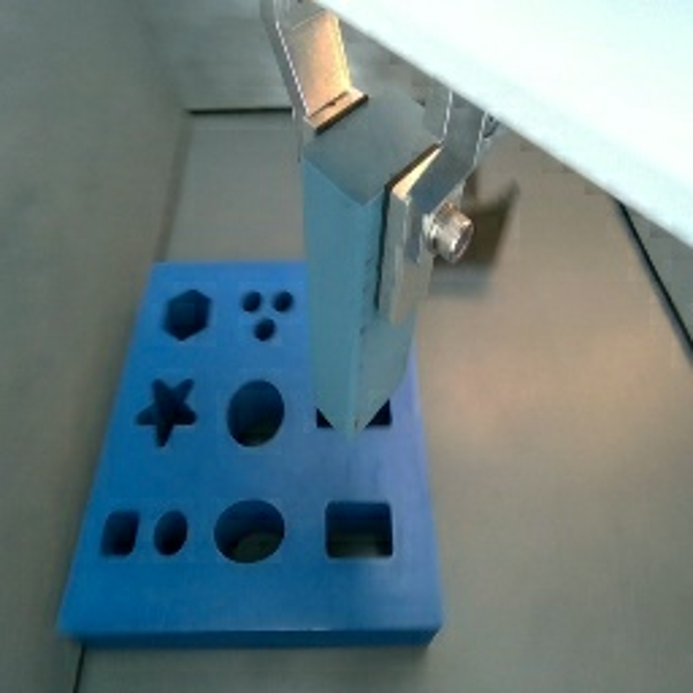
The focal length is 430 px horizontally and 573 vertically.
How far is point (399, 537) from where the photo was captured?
0.27 meters

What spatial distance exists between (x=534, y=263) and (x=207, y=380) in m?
0.35

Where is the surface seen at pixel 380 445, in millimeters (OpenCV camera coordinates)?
(30, 51, 303)

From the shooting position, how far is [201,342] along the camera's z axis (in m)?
0.34

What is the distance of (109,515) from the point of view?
0.28 meters

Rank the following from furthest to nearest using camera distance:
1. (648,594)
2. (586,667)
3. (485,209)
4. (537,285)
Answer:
(537,285)
(485,209)
(648,594)
(586,667)

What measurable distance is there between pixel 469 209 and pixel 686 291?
0.23 meters

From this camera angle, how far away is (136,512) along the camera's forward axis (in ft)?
0.92

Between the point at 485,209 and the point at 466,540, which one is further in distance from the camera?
the point at 485,209

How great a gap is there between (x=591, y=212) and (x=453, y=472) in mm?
320

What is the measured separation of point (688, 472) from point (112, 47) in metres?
0.65

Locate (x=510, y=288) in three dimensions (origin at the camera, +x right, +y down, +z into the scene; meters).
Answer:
(0.179, -0.048, 0.439)

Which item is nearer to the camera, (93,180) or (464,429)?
(464,429)

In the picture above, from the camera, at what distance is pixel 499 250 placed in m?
0.44

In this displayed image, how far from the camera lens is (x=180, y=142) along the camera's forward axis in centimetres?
55.5

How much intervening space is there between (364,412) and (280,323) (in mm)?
168

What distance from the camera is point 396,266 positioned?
0.13m

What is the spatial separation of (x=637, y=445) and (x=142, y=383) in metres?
0.41

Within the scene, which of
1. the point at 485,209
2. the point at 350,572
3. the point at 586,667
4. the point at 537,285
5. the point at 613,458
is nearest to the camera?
the point at 350,572

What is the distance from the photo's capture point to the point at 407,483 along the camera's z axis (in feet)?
0.95

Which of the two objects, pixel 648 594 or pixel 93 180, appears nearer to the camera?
pixel 648 594

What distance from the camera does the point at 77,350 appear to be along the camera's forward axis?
0.35 metres

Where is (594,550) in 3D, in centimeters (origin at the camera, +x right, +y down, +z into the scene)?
(19.4, 11.5, 31.8)
